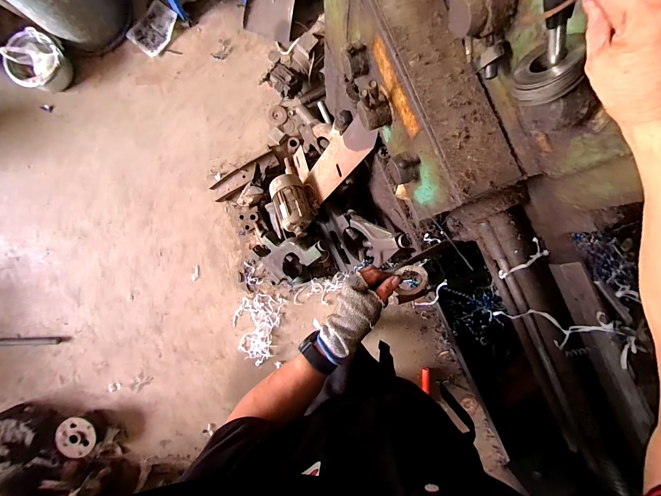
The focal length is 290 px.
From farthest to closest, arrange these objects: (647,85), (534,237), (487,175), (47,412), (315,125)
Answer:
(47,412)
(315,125)
(534,237)
(487,175)
(647,85)

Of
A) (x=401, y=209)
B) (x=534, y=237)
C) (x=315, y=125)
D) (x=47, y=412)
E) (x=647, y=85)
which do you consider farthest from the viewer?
(x=47, y=412)

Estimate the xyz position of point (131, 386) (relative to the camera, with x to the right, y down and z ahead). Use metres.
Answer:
(-0.948, 0.659, 1.378)

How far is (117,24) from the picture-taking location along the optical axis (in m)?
1.430

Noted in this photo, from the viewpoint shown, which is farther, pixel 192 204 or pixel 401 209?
pixel 192 204

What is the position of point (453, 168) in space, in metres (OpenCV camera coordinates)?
(0.229, -0.148, 0.539)

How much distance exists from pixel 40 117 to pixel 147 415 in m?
1.666

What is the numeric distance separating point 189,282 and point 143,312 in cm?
26.9

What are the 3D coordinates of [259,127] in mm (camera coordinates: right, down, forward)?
(-354, -604, 1446)

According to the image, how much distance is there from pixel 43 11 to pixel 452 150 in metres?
1.778

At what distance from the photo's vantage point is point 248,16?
56.46 inches

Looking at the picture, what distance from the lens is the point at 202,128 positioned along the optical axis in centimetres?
143.5

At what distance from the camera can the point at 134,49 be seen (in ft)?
4.758

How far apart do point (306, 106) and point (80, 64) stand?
3.786 ft

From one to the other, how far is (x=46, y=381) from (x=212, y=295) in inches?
32.65

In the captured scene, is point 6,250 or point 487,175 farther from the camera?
point 6,250

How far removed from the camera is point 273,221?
1286 millimetres

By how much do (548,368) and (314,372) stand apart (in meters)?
0.614

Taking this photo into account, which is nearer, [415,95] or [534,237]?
[415,95]

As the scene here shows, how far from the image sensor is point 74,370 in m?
1.363

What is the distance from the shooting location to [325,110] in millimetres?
1370

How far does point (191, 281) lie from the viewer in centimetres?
139.8

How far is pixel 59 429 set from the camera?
4.035ft
